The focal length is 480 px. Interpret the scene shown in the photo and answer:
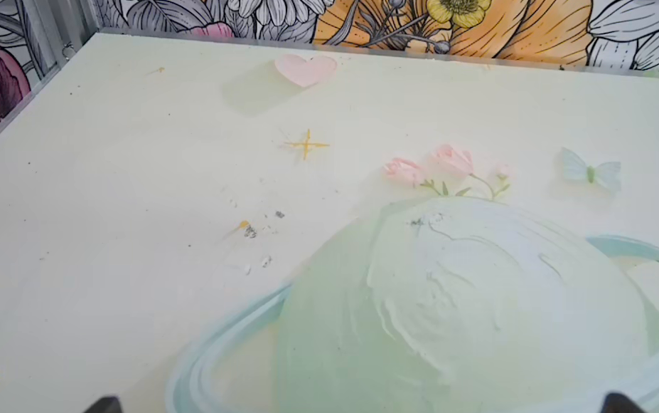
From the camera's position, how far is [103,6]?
0.447 m

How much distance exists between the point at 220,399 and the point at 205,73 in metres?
0.245

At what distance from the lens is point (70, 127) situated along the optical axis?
332 mm

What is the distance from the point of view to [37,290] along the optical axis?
0.249 metres

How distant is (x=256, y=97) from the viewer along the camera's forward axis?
14.18 inches

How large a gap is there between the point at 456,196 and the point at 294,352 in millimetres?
134

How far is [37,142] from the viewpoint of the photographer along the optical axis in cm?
32.1

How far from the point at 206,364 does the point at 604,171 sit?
0.271m

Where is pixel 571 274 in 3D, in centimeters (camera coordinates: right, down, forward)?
(13.3, 3.4, 25.6)

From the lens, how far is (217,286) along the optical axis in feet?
0.824

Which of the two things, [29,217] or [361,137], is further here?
[361,137]

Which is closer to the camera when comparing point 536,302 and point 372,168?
point 536,302

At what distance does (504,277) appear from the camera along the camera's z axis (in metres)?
0.255

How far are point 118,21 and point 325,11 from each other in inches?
7.75

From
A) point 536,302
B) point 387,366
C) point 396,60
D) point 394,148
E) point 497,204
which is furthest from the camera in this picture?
point 396,60

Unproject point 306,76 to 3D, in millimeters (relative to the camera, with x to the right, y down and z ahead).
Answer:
(-18, -100, 381)

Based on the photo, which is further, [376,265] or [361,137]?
[361,137]

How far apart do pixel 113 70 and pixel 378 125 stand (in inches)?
8.32

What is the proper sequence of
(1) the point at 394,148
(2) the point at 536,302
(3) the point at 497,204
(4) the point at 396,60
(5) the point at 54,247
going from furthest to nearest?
(4) the point at 396,60 → (1) the point at 394,148 → (3) the point at 497,204 → (5) the point at 54,247 → (2) the point at 536,302

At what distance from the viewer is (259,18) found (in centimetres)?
44.0

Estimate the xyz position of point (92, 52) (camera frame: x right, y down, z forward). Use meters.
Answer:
(-0.192, -0.119, 0.396)

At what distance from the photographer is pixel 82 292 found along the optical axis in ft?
0.816

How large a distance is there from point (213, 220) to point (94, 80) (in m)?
0.172
